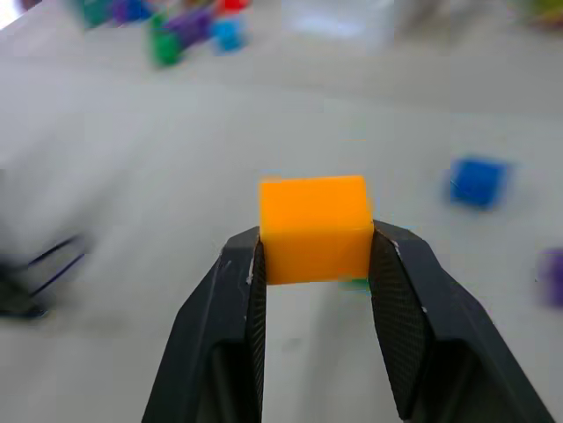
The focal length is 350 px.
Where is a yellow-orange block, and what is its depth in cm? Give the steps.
Pixel: (314, 227)
Edges: (261, 232), (373, 227)
Apparent size = sqrt((373 - 261)^2 + (232 - 227)^2) = 112 px
Physical size: about 2.9 cm
Depth = focal length * physical size / apparent size = 350 * 2.9 / 112 = 9.1 cm
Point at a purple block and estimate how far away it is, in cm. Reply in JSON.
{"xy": [554, 273], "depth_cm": 19.2}
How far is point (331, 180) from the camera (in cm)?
9.5
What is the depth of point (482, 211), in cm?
22.5
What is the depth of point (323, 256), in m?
0.089
